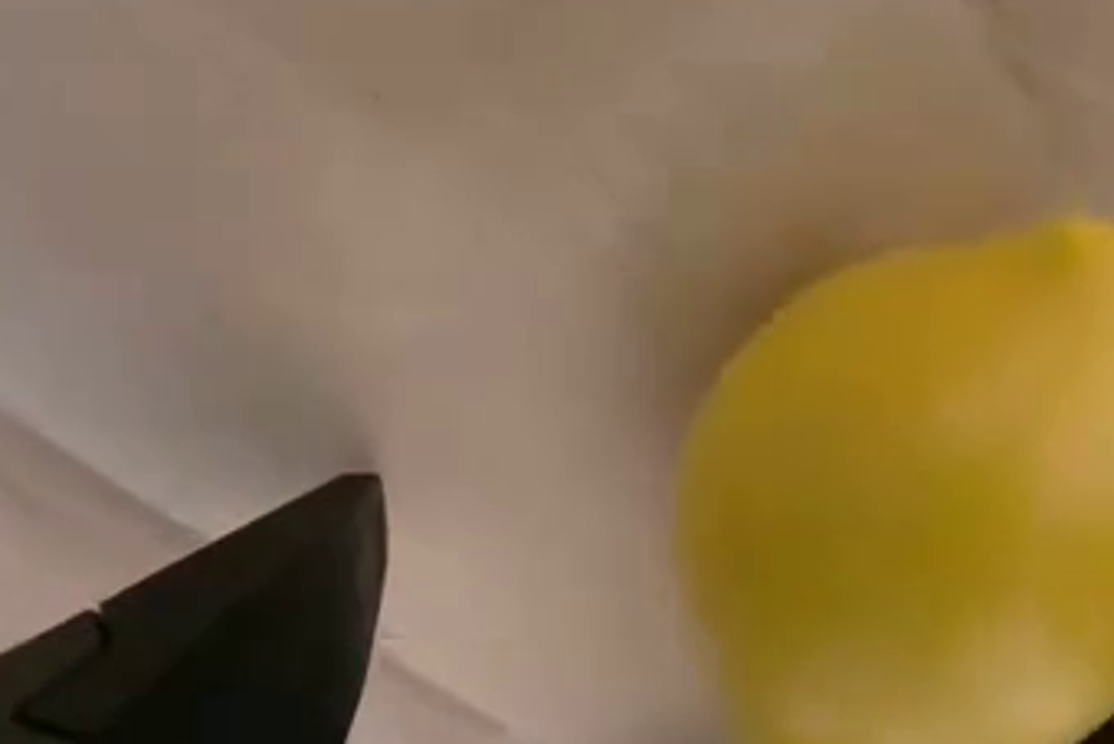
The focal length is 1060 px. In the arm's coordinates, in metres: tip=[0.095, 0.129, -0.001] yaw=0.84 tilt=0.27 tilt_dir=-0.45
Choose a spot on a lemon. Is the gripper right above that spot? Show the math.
Lemon: at (941, 522)
Going straight down, the gripper lands at: (762, 524)
Gap right in the image ≈ 0.010 m
Gap up in the image ≈ 0.017 m
Image right, in the arm's axes = (cos(yaw), sin(yaw)) = (cos(0.84), sin(0.84)) = (0.667, 0.745)
Image up, in the arm's axes = (-sin(yaw), cos(yaw)) = (-0.745, 0.667)
Move = gap right * image right + gap up * image up = 0.010 * (0.667, 0.745) + 0.017 * (-0.745, 0.667) = (-0.006, 0.019) m
Goal = tip + move = (0.095, 0.129) + (-0.006, 0.019) = (0.089, 0.148) m
Distance to move = sqrt((-0.006)^2 + 0.019^2) = 0.01992 m
Lined up (within 0.02 m)? 0.01992 < 0.02, so yes
